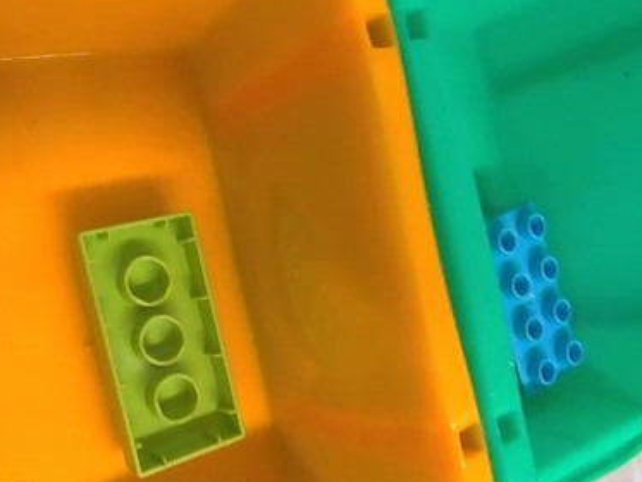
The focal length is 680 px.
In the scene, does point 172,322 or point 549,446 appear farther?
point 549,446

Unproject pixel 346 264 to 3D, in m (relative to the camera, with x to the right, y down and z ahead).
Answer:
(0.006, 0.006, 0.158)

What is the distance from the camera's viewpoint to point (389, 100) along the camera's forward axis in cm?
14.3

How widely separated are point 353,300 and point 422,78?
0.051m

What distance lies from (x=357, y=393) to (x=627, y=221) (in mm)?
118

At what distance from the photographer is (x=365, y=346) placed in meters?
0.158

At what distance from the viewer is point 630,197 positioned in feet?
0.732

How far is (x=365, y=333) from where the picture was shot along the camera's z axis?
0.157 metres

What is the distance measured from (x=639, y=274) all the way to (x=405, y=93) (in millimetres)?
128

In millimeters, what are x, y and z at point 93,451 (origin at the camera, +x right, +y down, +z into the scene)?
(-60, 56, 173)

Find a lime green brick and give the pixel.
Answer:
(160, 341)

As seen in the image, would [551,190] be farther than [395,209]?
Yes

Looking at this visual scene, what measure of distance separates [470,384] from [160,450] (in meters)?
0.083

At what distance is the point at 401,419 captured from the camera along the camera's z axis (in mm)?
152

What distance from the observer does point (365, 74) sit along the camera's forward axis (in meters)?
0.141

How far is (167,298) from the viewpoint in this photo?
7.11 inches

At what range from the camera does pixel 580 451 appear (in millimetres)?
217

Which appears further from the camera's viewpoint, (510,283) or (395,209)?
(510,283)

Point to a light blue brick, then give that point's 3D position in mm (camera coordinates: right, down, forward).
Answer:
[534,296], at (74, 20, 240)

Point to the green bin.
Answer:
(563, 14)
